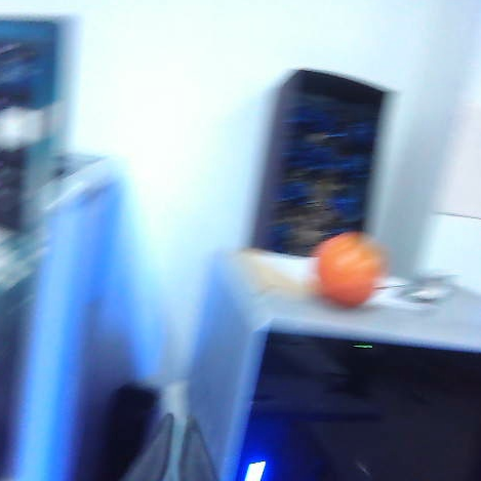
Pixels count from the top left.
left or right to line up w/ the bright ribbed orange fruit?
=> right
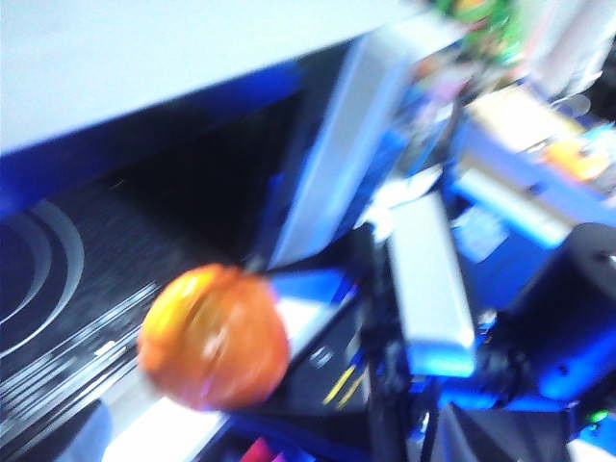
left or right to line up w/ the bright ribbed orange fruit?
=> left
